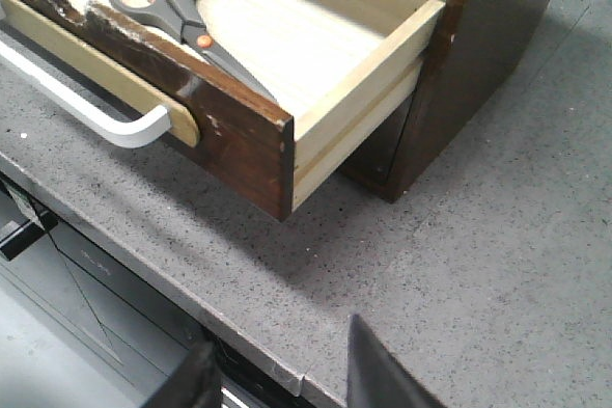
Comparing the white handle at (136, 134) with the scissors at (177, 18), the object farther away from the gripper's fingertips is the scissors.
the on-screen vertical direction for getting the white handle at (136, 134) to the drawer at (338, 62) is up
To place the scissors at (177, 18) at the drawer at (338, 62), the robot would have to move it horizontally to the right in the image.
